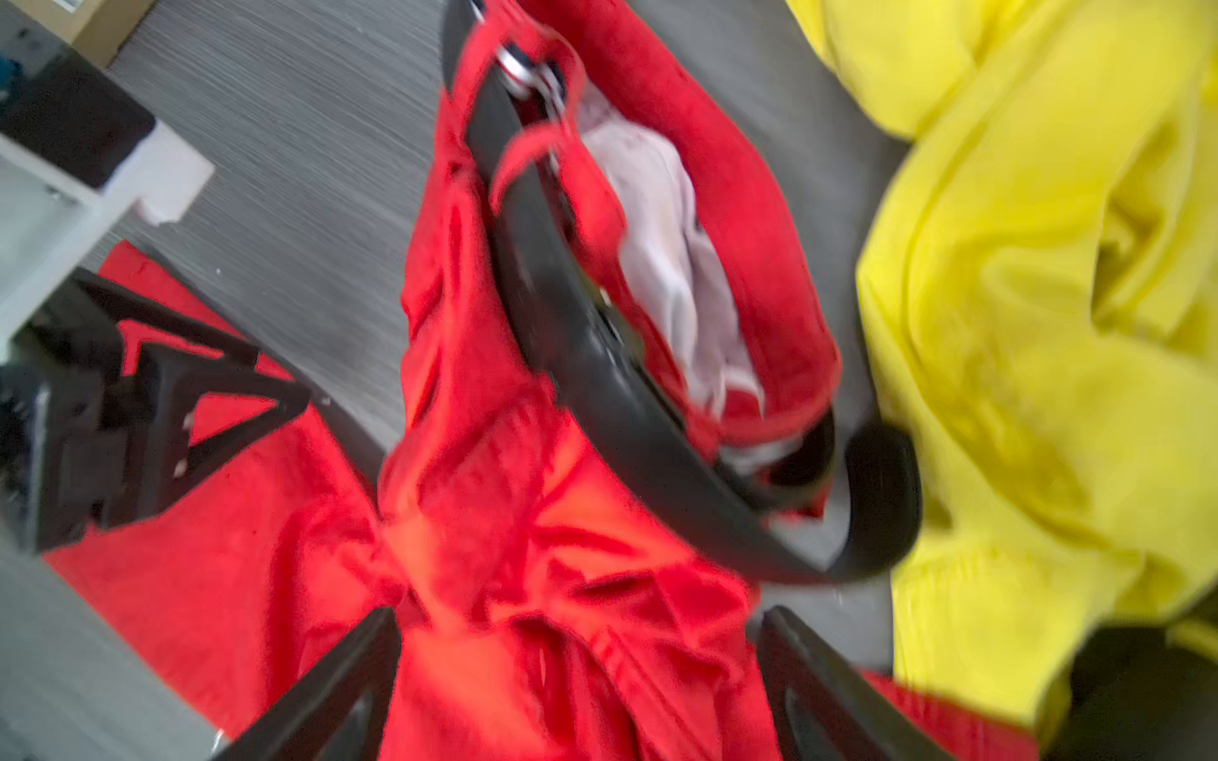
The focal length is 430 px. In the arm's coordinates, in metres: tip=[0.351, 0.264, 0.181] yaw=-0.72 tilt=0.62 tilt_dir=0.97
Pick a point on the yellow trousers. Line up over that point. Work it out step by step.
Yellow trousers: at (1022, 330)
Where the gripper would land: (609, 539)
Gap right in the picture ≈ 0.194 m
Gap up in the picture ≈ 0.090 m
Picture right, in the arm's axes = (cos(yaw), sin(yaw)) = (cos(-0.72), sin(-0.72)) = (0.752, -0.659)
Picture up, in the arm's axes = (-sin(yaw), cos(yaw)) = (0.659, 0.752)
Move = gap right × picture right + gap up × picture up = 0.194 × (0.752, -0.659) + 0.090 × (0.659, 0.752) = (0.205, -0.060) m
Goal = tip + move = (0.351, 0.264) + (0.205, -0.060) = (0.556, 0.204) m
Distance to move = √(0.205² + (-0.060)²) = 0.214 m
Lined up before moving (within 0.02 m)? 0.214 ≥ 0.02, so no
